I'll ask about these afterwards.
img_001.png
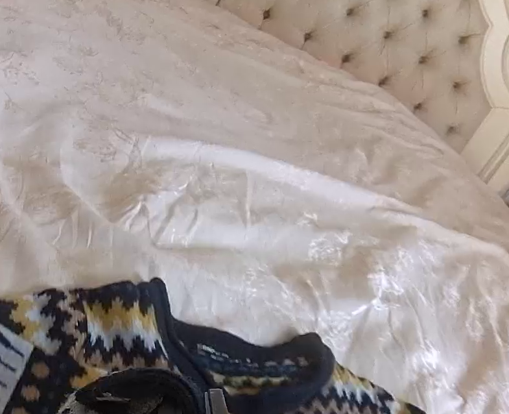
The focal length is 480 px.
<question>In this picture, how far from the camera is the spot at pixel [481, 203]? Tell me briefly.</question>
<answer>Approximately 1470 millimeters.</answer>
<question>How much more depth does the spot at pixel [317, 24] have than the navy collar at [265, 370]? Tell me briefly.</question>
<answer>1228 millimeters more distance.</answer>
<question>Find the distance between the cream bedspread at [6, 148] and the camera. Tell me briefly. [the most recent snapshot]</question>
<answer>Roughly 482 millimeters.</answer>
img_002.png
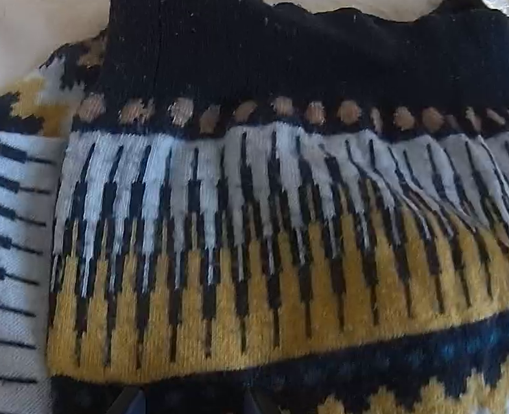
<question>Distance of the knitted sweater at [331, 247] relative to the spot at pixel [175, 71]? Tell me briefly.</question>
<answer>roughly 95 millimeters</answer>
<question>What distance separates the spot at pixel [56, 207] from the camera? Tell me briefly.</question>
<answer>Looks like 169 millimeters.</answer>
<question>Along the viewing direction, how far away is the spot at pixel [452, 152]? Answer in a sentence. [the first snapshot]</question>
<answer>The spot at pixel [452, 152] sits about 1575 millimeters away.</answer>
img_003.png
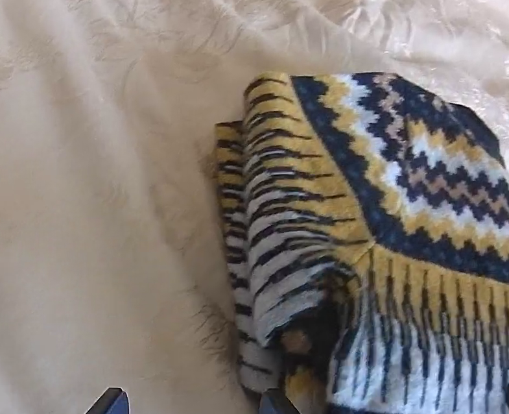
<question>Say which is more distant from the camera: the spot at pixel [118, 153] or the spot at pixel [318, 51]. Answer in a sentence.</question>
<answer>The spot at pixel [318, 51] is more distant.</answer>
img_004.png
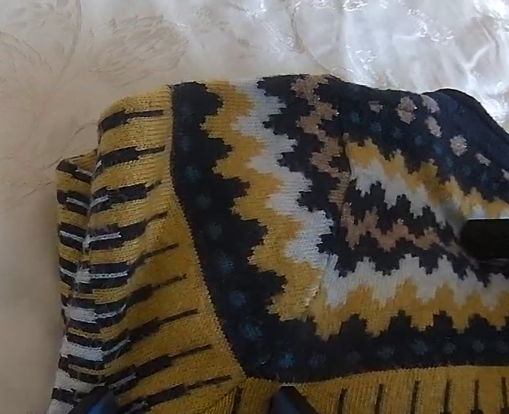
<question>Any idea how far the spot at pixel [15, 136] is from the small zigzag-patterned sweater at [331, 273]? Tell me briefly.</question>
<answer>About 144 millimeters apart.</answer>
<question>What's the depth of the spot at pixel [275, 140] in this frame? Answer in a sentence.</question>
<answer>I'd estimate 185 millimeters.</answer>
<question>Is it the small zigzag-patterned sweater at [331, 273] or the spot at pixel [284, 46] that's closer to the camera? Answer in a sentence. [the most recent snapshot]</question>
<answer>That would be the small zigzag-patterned sweater at [331, 273].</answer>
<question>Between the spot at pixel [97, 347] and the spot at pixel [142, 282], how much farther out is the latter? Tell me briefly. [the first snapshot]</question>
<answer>Around 51 millimeters, I think.</answer>
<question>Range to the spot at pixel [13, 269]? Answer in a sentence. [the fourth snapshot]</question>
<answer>The camera is 160 millimeters from the spot at pixel [13, 269].</answer>
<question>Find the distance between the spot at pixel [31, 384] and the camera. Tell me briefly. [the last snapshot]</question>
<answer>Around 142 millimeters.</answer>
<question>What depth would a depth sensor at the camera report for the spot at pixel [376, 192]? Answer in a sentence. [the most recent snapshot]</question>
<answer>I'd say 192 millimeters.</answer>
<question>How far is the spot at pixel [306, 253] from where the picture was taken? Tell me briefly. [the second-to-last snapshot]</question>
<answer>213 millimeters or so.</answer>
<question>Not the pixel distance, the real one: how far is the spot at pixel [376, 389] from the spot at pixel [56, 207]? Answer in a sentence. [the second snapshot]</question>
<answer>I get 132 millimeters.</answer>
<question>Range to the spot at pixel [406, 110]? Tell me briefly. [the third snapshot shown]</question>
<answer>Estimated at 306 millimeters.</answer>
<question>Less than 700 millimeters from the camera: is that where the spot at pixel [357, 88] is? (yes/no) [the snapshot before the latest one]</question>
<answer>Yes</answer>
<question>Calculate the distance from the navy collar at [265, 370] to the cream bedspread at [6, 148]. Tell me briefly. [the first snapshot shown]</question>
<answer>Best guess: 361 millimeters.</answer>
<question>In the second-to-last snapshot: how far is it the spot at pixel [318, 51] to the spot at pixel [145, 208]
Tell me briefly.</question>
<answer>About 206 millimeters, straight-line.</answer>
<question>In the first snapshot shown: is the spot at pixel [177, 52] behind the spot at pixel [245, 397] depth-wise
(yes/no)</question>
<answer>Yes</answer>
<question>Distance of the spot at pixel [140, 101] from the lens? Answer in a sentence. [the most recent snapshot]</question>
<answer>The camera is 166 millimeters from the spot at pixel [140, 101].</answer>
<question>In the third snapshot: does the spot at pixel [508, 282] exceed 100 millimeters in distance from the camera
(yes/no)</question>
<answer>Yes</answer>
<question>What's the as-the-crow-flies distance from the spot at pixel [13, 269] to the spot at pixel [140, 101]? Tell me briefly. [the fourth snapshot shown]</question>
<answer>Just about 77 millimeters.</answer>
